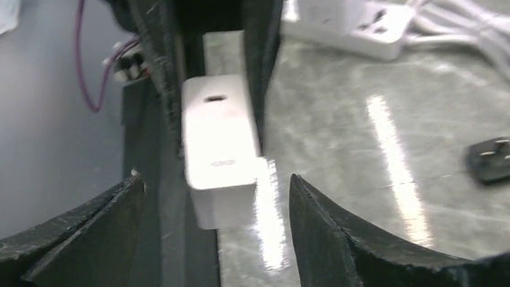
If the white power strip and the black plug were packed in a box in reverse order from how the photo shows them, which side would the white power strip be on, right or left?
right
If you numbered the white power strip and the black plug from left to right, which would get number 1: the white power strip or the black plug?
the white power strip
